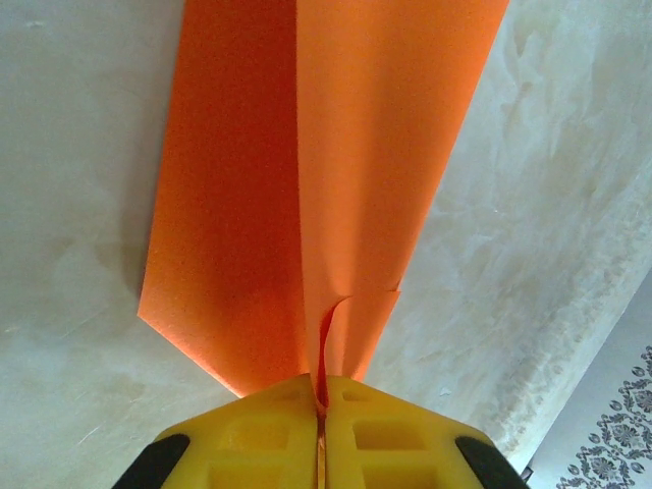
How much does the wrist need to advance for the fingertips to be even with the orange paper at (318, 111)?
1.4 inches
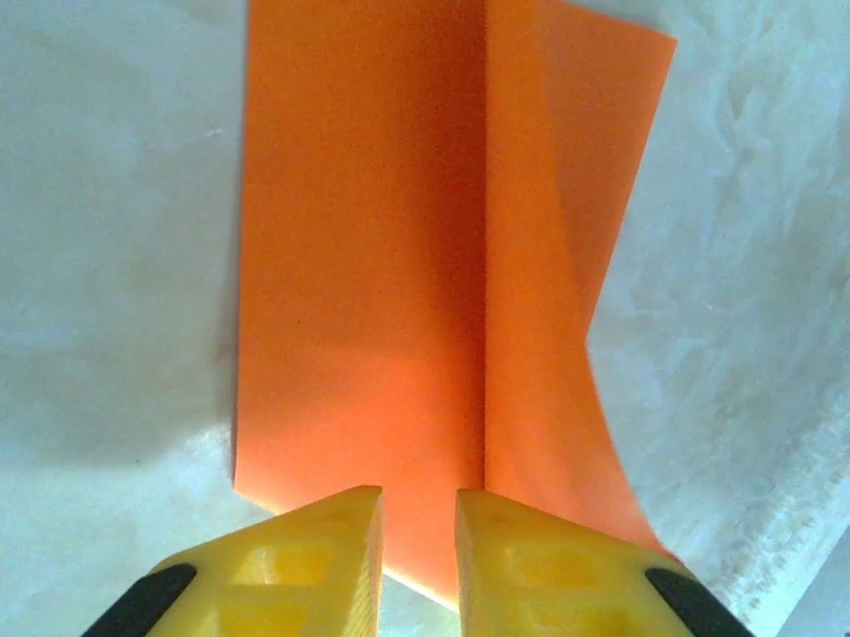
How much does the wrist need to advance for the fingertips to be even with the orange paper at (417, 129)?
1.3 inches
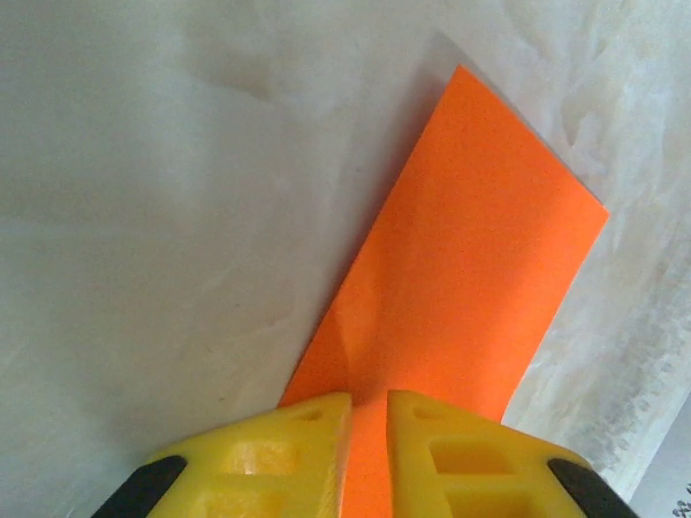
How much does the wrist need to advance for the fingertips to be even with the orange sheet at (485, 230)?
0.9 inches
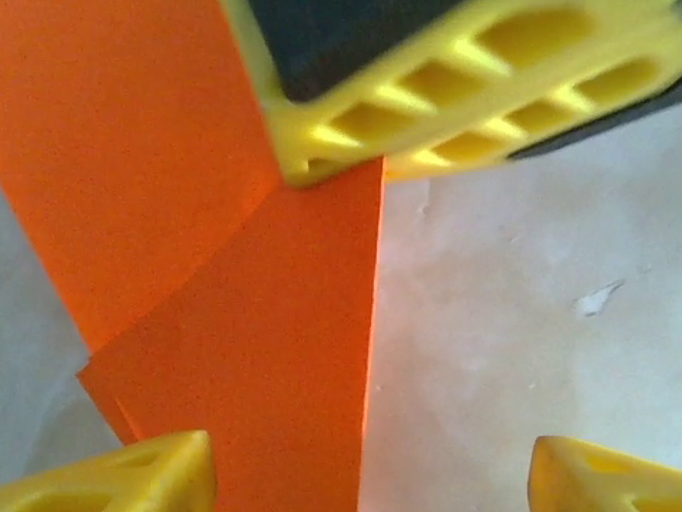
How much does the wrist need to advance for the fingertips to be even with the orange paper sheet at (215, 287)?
1.2 inches
